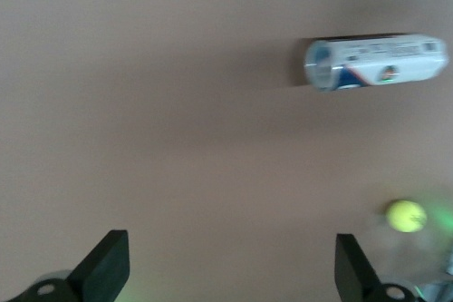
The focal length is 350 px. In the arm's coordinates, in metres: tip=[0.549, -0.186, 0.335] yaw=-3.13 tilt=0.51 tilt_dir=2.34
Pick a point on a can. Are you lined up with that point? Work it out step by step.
Can: pixel (353, 62)
Where the gripper would land: (149, 60)
Offset right in the picture ≈ 0.269 m
Offset up in the picture ≈ -0.016 m
Picture right, in the arm's axes = (cos(yaw), sin(yaw)) = (cos(-3.13), sin(-3.13)) = (-1.000, -0.012)
Picture up, in the arm's axes = (-sin(yaw), cos(yaw)) = (0.012, -1.000)
Move = offset right × picture right + offset up × picture up = 0.269 × (-1.000, -0.012) + (-0.016) × (0.012, -1.000) = (-0.269, 0.013) m
Target = tip + move = (0.549, -0.186) + (-0.269, 0.013) = (0.280, -0.173) m
Length of the move = √((-0.269)² + 0.013²) = 0.269 m
Lined up (within 0.02 m)? 0.269 ≥ 0.02, so no
